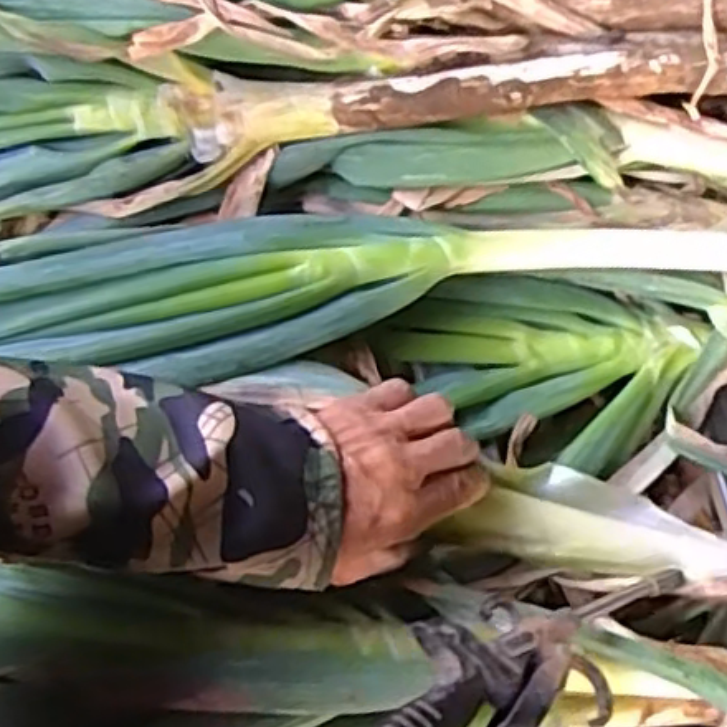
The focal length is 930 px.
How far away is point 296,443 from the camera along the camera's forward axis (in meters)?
0.47

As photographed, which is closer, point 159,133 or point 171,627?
point 171,627

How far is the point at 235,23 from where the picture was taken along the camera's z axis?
0.53 meters

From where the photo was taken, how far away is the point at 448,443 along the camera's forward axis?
1.668 ft

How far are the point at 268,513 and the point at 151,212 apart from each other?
23.8 cm

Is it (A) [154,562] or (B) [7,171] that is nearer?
(A) [154,562]

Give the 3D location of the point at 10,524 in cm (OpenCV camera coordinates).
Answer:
(-15.9, 7.3, 41.8)

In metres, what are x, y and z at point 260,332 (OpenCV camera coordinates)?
(-0.063, -0.019, 0.564)

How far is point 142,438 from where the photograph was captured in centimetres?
44.7

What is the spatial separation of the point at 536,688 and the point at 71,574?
0.28 m

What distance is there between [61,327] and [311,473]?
0.20 metres

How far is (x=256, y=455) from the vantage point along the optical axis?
45.2 cm

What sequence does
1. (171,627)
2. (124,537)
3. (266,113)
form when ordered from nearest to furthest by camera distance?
(124,537) → (171,627) → (266,113)

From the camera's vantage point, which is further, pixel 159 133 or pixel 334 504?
pixel 159 133

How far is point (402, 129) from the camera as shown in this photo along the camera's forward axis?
580 millimetres

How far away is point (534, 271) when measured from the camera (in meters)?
0.61

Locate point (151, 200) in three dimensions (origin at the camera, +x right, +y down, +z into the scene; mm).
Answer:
(-136, -104, 591)

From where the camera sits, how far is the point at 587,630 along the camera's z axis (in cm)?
49.1

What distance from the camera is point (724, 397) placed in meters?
0.62

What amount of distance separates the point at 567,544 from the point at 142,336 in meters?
0.28

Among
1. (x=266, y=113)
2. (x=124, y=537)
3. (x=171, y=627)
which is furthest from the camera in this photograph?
(x=266, y=113)

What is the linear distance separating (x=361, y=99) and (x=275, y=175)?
73mm

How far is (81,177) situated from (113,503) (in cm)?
26.0
